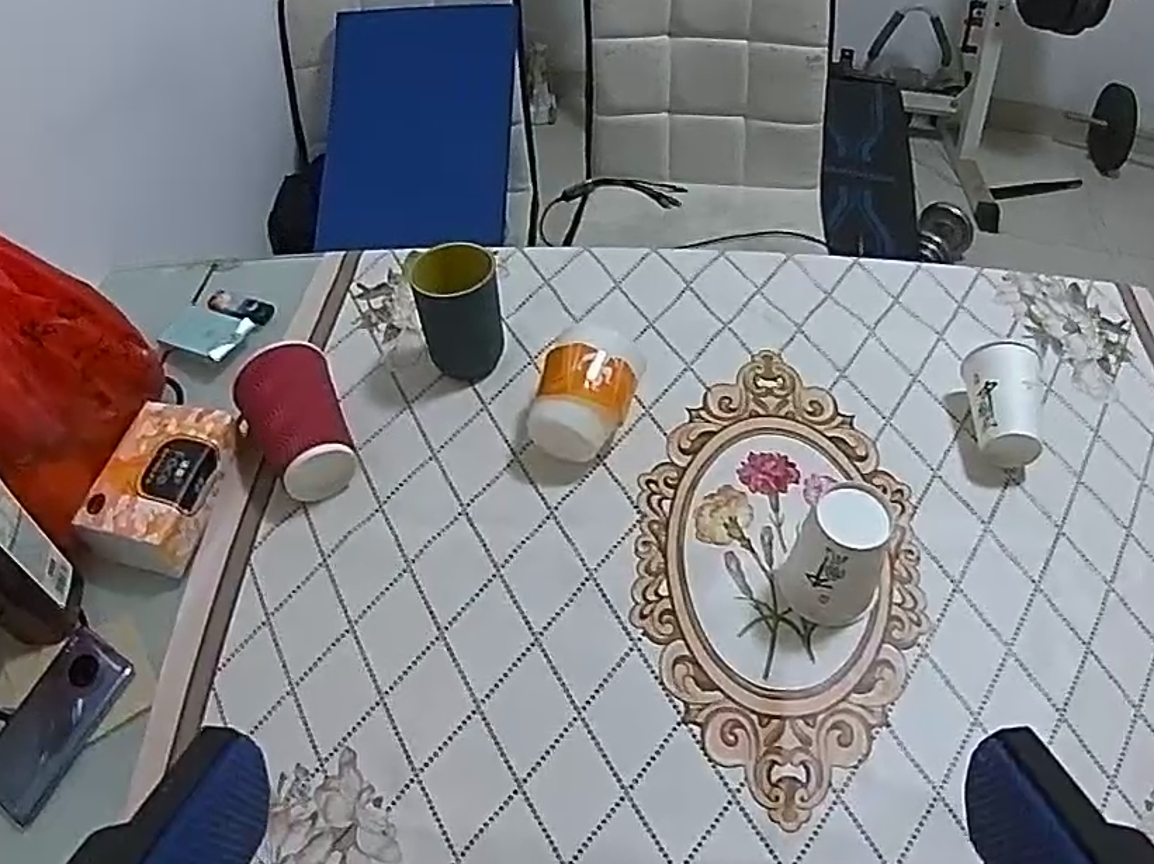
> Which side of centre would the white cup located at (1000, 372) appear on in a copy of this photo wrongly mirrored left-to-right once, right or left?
left
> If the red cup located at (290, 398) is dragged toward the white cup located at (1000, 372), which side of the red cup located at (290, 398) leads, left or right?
right
